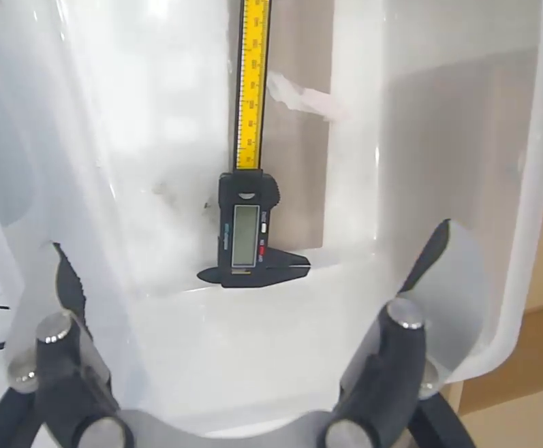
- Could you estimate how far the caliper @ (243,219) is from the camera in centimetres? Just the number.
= 18.9
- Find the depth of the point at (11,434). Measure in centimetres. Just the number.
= 6.6
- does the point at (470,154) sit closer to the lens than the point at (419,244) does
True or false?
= True.
